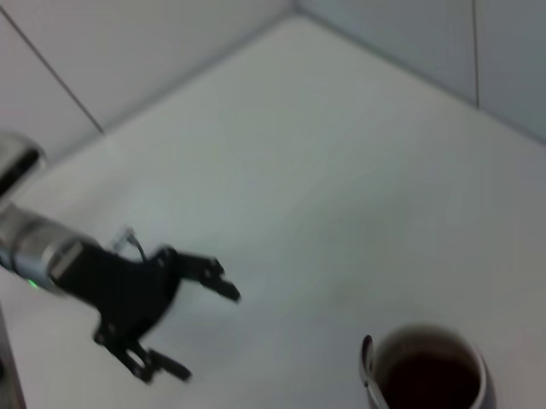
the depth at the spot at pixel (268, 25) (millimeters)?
817 mm from the camera.
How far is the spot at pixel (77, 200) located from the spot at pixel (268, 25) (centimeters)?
approx 39.4 cm
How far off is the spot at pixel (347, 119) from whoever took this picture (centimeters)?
Roughly 63.5 cm from the viewpoint.
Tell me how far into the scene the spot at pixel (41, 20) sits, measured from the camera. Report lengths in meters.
That's 0.665 m.
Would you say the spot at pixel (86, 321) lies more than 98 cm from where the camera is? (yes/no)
no
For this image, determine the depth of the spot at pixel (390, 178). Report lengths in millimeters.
I'd estimate 563 mm.
